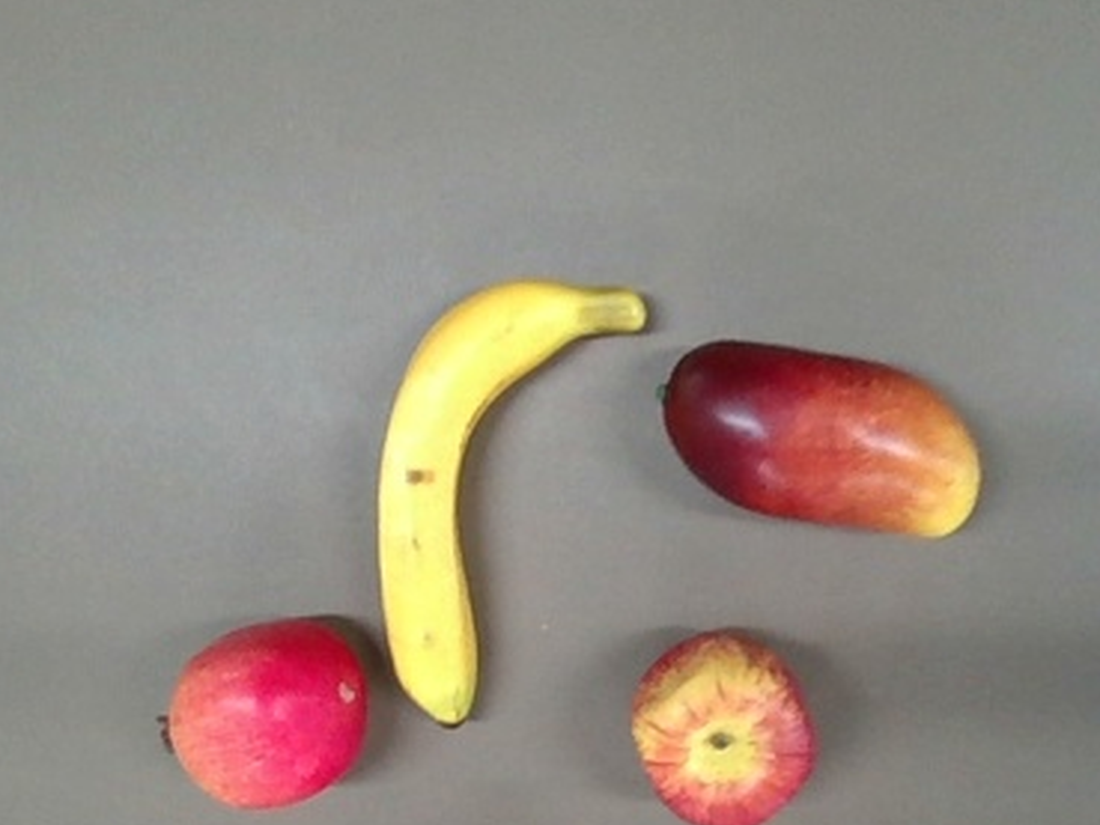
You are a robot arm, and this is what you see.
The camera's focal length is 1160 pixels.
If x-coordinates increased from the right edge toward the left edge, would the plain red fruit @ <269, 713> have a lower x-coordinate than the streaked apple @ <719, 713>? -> No.
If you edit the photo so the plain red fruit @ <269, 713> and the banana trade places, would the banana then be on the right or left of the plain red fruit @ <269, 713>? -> Left.
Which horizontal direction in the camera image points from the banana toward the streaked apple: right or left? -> Right.
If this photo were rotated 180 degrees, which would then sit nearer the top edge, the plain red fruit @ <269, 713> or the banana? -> The plain red fruit.
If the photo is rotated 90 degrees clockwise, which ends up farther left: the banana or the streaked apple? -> The streaked apple.
